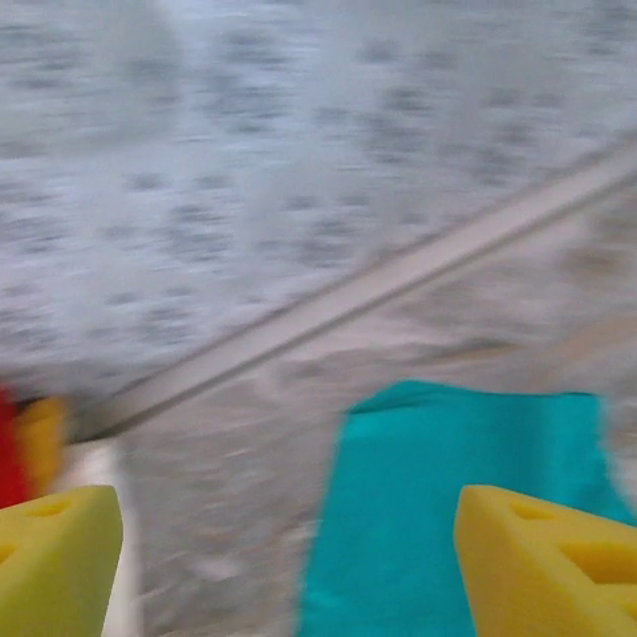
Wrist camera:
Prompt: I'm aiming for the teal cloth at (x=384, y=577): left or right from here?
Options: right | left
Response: right

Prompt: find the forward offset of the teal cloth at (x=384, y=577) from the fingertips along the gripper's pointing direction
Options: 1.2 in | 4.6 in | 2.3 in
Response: 4.6 in

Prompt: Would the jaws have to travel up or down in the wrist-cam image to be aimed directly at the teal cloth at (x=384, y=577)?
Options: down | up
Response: down

